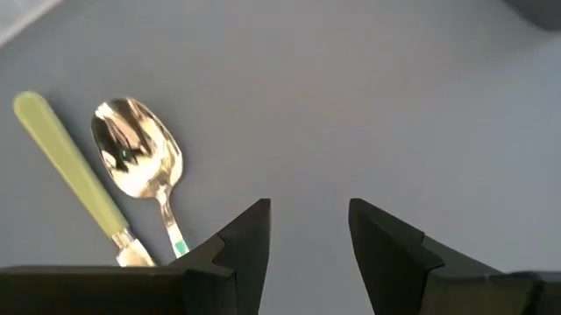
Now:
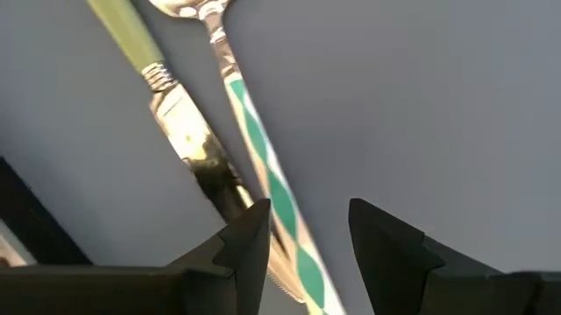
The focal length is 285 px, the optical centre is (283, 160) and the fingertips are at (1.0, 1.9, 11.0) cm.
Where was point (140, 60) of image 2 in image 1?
[111, 229]
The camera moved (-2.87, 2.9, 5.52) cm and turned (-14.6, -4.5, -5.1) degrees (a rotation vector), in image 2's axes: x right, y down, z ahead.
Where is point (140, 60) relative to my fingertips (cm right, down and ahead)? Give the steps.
Match in image 1: (111, 229)
Lens distortion: small
Without the rotation = (111, 229) rotated by (14.6, 4.5, 5.1) degrees = (142, 140)
Parallax in y = 140 - 60 = 80 px
Pixels from centre = 140 - 160 = -20 px
Depth = (focal length * move down - pixels from centre * move ahead) / parallax = (285 * 2.9 - (-20) * 5.52) / 80 = (826.5 - (-110.4)) / 80 = 936.9 / 80 = 11.7 cm
Right of the camera = (x - centre x) * depth / focal length = (140 - 283) * 11.7 / 285 = -5.9 cm
Down from the camera = (y - centre y) * depth / focal length = (60 - 160) * 11.7 / 285 = -4.1 cm
Offset = (right, down, depth) - fingertips = (-5.9, -4.1, 11.7) - (1.0, 1.9, 11.0) = (-6.9, -6.0, 0.7) cm
Between the fingers? no
